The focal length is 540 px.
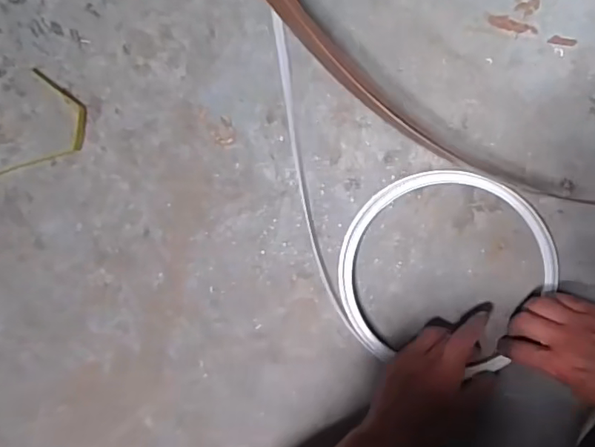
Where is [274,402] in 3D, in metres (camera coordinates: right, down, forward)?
(-0.022, 0.201, 0.613)

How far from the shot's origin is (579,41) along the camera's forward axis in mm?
494

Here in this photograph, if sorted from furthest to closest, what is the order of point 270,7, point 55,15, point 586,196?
point 55,15, point 270,7, point 586,196

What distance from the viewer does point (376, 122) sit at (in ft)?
1.809

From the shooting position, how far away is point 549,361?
1.512 feet

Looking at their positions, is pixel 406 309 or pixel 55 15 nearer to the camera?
pixel 406 309

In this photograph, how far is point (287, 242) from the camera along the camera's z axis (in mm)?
594

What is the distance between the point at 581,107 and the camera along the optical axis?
501mm

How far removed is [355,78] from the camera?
55.1 centimetres

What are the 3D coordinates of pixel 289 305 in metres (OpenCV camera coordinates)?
(-0.005, 0.090, 0.600)

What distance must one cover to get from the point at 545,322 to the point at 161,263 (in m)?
0.412

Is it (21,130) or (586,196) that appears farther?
(21,130)

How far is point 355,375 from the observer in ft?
1.893

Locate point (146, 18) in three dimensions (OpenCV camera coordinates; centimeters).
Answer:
(-15.2, -21.3, 60.7)

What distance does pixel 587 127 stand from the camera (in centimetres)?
50.1

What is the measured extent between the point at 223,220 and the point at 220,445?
0.851 ft

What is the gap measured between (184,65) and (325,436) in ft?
1.409

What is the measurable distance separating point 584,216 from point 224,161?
0.377m

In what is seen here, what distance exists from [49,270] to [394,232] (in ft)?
1.306

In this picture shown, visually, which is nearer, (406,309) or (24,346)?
(406,309)

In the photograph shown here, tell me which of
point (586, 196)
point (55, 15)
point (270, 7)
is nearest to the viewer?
point (586, 196)

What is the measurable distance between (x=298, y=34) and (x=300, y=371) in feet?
1.168

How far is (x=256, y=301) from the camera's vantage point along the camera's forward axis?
1.997ft
